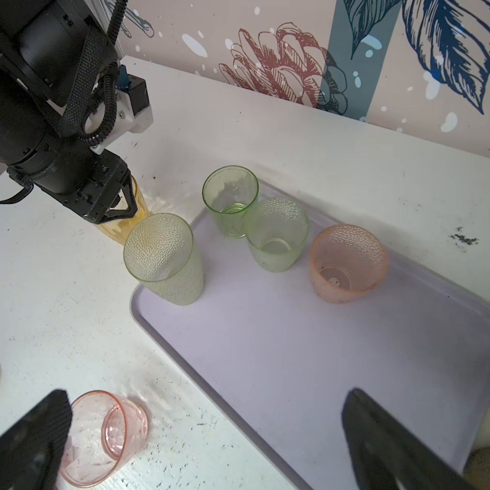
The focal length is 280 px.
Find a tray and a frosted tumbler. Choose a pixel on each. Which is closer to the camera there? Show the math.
Tray: pixel (275, 352), depth ≈ 33.8 cm
Frosted tumbler: pixel (160, 250), depth ≈ 30.5 cm
Comparison: 30.5 < 33.8
Closer: frosted tumbler
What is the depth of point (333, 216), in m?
0.41
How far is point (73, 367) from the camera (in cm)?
37.9
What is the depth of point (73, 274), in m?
0.45
